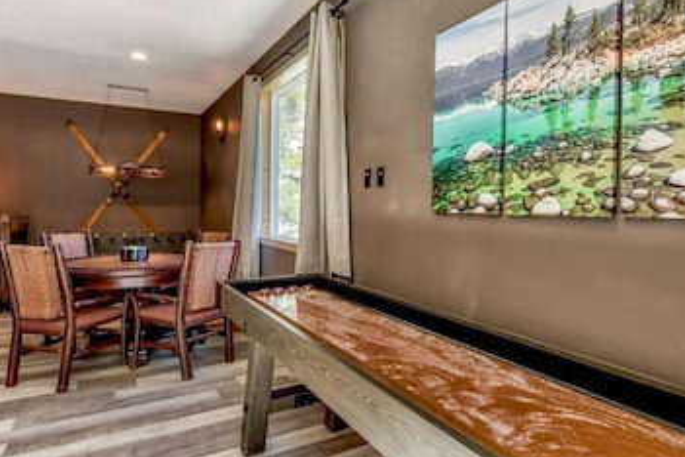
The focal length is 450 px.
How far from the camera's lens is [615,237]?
4.34ft

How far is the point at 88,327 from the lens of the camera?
3216mm

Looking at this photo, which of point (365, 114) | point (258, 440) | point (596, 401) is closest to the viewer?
point (596, 401)

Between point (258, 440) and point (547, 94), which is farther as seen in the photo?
point (258, 440)

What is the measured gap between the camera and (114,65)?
4.96m

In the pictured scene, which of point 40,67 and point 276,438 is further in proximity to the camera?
point 40,67

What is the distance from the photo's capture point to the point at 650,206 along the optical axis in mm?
1207

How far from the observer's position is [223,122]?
6.01 metres

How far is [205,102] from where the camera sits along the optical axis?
659 cm

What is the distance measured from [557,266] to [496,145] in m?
0.52

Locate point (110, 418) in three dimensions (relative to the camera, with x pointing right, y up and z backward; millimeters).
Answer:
(-1257, -1034, -2674)

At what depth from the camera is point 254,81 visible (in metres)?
4.49

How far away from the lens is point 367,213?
268cm

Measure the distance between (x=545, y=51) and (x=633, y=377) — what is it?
1.07 m

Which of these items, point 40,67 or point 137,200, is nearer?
point 40,67

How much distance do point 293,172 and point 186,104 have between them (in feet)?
10.7

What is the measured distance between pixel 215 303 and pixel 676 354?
3.09 meters

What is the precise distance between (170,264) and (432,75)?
7.90 ft

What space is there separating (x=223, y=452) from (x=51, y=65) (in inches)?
184

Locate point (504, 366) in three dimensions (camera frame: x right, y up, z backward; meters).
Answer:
(0.51, -0.42, -1.40)

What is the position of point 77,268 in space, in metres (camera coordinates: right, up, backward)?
(-1.82, -0.26, -3.33)

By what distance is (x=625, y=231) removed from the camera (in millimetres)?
1295

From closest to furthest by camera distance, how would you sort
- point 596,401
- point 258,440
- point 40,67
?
1. point 596,401
2. point 258,440
3. point 40,67
